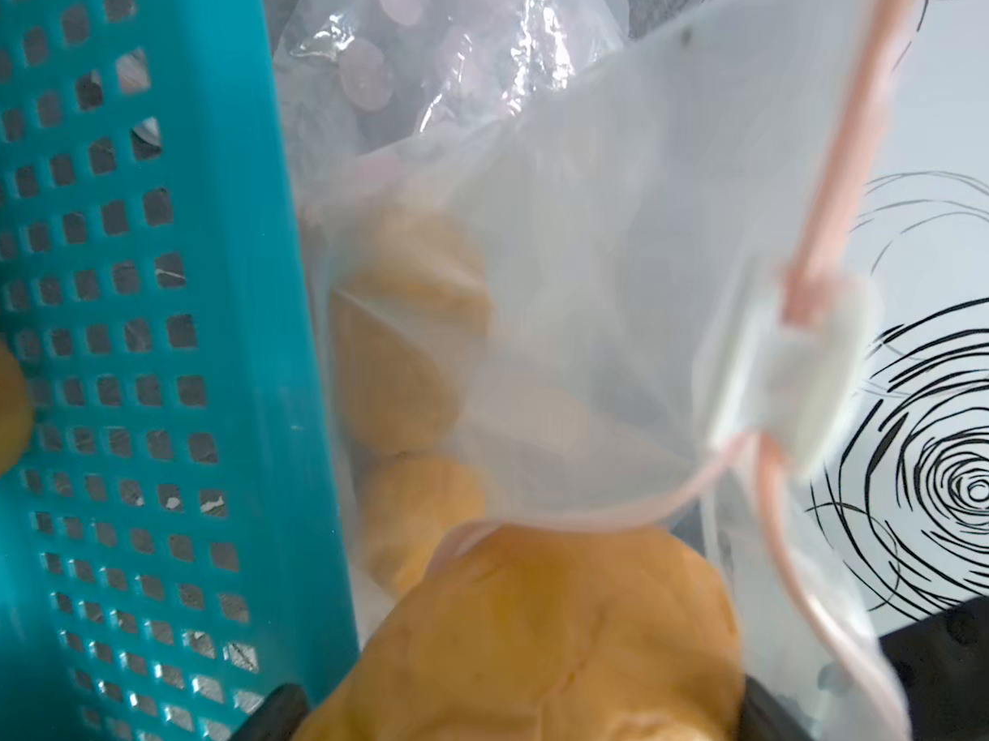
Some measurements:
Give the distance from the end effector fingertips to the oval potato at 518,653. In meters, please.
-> 0.027 m
